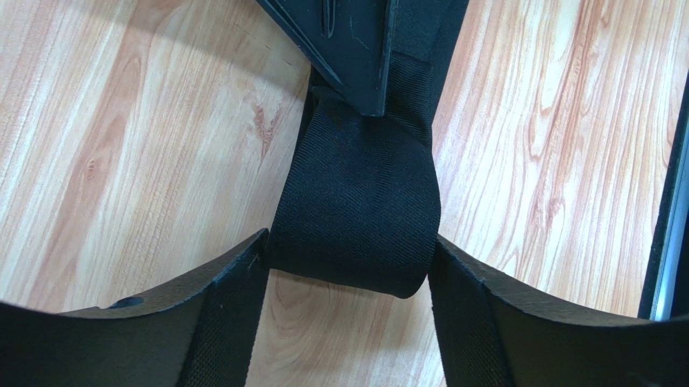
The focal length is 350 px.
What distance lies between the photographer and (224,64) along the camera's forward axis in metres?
0.157

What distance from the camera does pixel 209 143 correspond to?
154mm

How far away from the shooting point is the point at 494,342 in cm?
8.1

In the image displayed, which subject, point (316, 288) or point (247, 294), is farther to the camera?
point (316, 288)

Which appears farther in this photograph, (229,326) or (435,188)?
(435,188)

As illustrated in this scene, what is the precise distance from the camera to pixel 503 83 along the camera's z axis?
17.3 cm

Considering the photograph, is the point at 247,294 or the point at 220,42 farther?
the point at 220,42

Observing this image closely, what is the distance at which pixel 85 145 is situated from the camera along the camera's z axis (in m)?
0.147

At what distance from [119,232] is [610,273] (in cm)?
23.2

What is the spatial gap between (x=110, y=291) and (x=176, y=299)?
0.303ft

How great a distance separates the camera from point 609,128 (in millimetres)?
179

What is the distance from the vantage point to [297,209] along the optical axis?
122 mm

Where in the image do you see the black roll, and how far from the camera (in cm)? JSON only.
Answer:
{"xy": [355, 194], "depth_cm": 12.6}

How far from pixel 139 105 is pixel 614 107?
0.759ft

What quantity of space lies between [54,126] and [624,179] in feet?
0.883

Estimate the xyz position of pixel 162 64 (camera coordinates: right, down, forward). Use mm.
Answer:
(-82, -59, 153)

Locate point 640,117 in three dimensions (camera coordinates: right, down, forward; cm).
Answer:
(15.3, -4.1, 18.1)

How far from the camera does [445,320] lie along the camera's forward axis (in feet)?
0.398
